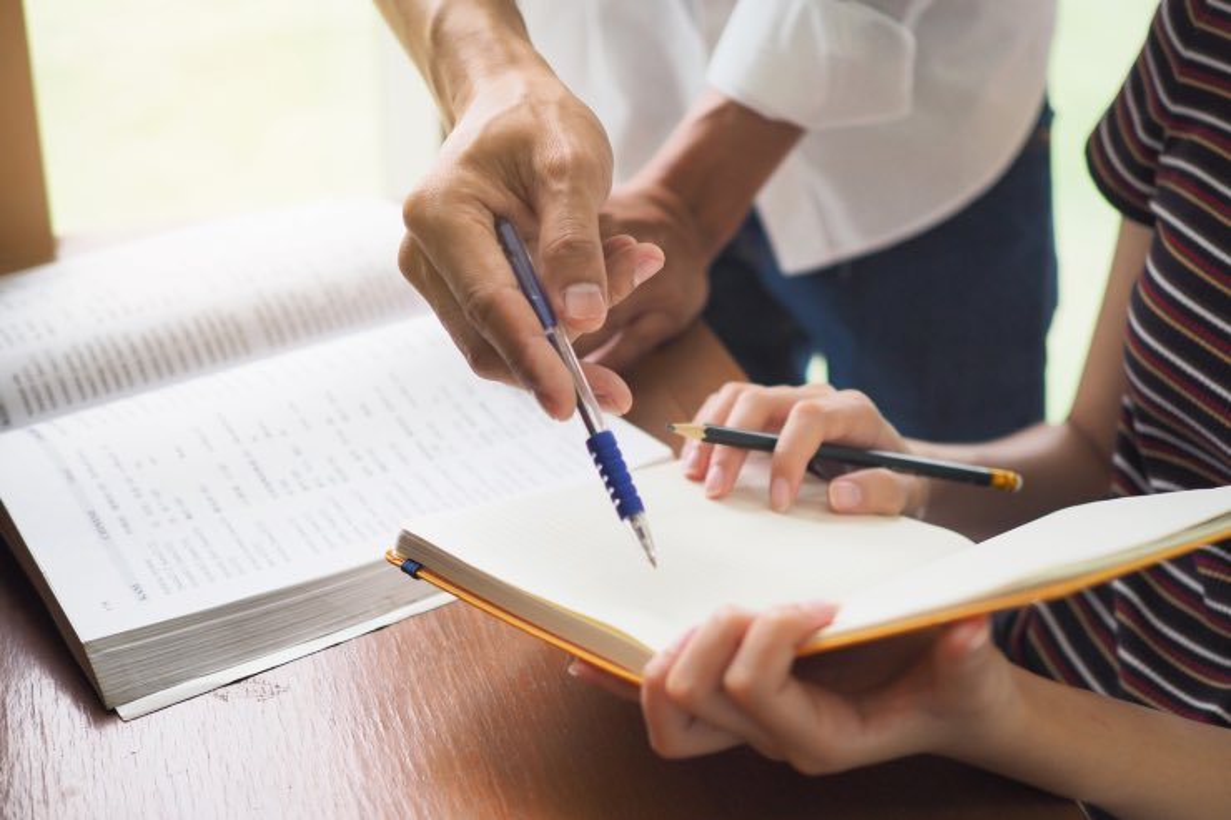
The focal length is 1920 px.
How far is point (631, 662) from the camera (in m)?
0.62
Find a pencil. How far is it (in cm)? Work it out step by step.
Pixel: (857, 458)
Edges: (667, 428), (1020, 481)
Size in pixels = √((1020 − 667)² + (481 − 428)²) = 357 px
Physical size ≈ 14.0 cm
Distance from the camera = focal length × physical size ÷ size in pixels = 1920 × 14.0 ÷ 357 = 75.3 cm
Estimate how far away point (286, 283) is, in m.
0.92
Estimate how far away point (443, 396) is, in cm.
84.4
